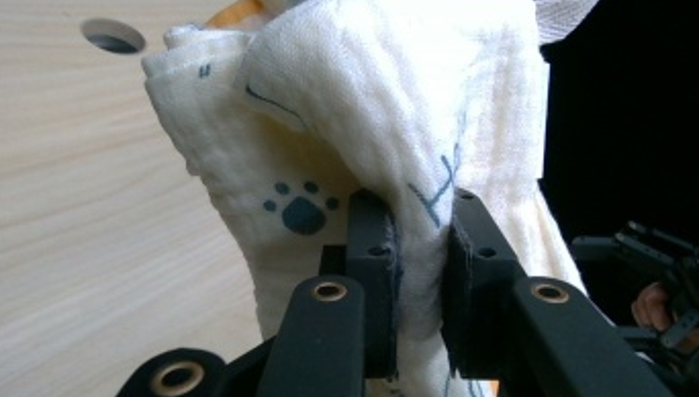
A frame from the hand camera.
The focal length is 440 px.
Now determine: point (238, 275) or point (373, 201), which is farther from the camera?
Point (238, 275).
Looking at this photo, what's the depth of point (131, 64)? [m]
0.392m.
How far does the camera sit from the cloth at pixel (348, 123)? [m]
0.086m.
